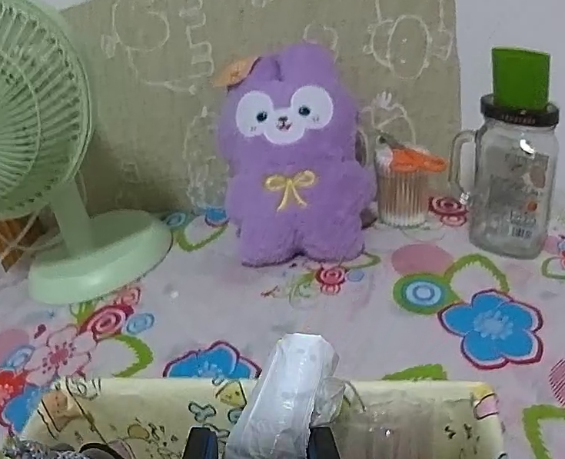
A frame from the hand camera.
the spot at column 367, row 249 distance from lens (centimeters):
44.5
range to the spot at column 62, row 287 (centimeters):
44.0
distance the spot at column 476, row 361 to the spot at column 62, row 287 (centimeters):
38.6
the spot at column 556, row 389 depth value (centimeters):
26.7
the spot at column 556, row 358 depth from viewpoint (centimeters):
29.1
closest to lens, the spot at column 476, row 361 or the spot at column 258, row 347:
spot at column 476, row 361
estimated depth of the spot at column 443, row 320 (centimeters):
34.4
